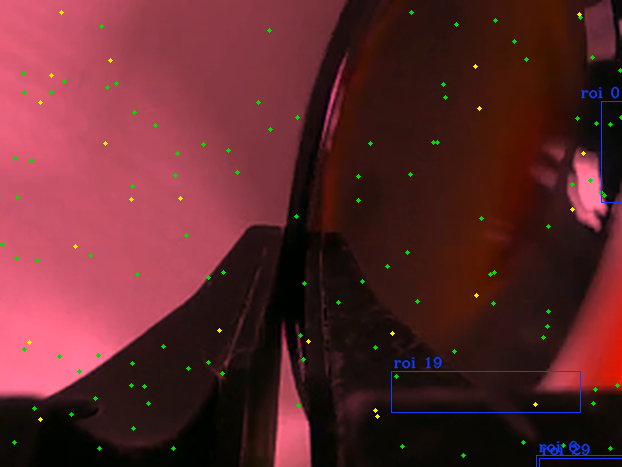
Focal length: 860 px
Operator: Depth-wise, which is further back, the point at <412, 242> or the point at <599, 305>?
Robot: point at <599, 305>
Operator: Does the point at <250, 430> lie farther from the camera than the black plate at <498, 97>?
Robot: no
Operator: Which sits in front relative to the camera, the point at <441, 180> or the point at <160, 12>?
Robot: point at <160, 12>
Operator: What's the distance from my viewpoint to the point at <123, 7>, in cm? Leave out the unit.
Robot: 16.9
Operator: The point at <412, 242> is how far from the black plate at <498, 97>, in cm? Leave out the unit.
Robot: 4.1
